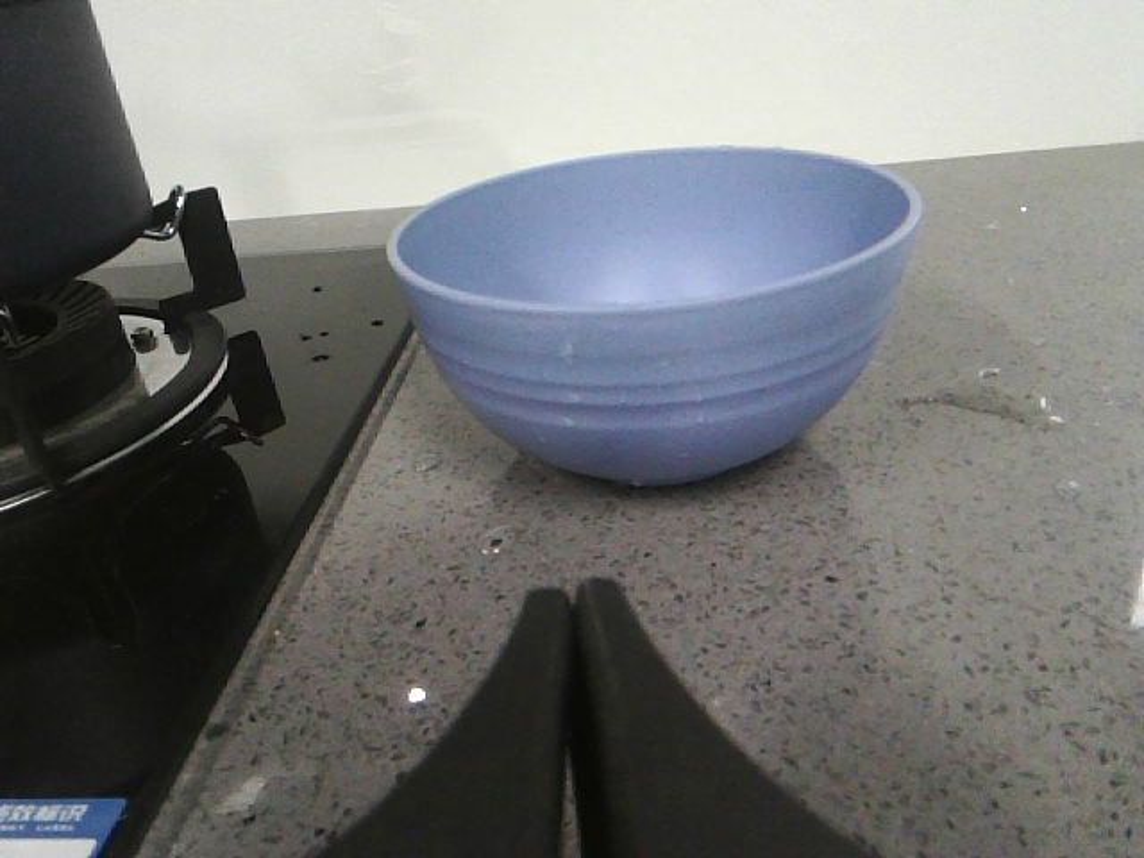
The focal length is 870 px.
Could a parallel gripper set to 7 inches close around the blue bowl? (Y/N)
Y.
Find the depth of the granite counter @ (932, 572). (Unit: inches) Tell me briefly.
Somewhere near 8.5 inches.
